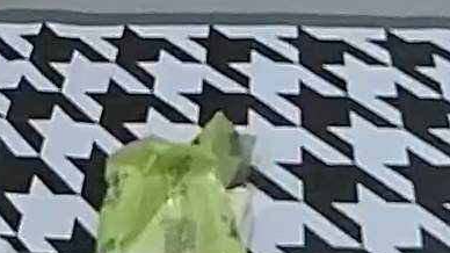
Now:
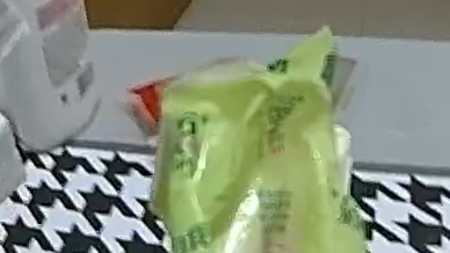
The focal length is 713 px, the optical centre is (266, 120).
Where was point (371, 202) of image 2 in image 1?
[150, 67]
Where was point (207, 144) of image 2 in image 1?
moved
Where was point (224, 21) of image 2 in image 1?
out of view
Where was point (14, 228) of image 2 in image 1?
out of view
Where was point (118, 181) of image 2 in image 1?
out of view
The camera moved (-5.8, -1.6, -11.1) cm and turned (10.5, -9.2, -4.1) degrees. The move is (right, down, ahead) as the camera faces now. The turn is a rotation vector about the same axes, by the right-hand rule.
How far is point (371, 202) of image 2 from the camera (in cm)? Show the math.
Same point in image 1: (150, 67)
Lens distortion: small
Without the rotation = (150, 67) rotated by (-10.5, 9.2, 4.1) degrees = (265, 194)
Parallax in x = 265 − 371 = -106 px
Pixels from centre = 265 − 266 = -1 px
Depth = (focal length × move right − pixels from centre × move ahead) / parallax = (713 × (-5.8) − (-1) × (-11.1)) / (-106) = (-4135.4 − 11.1) / (-106) = -4146.5 / (-106) = 39.1 cm
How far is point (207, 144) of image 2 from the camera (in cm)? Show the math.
Same point in image 1: it moved, so can't triangulate
Estimated depth ≈ 11.4 cm
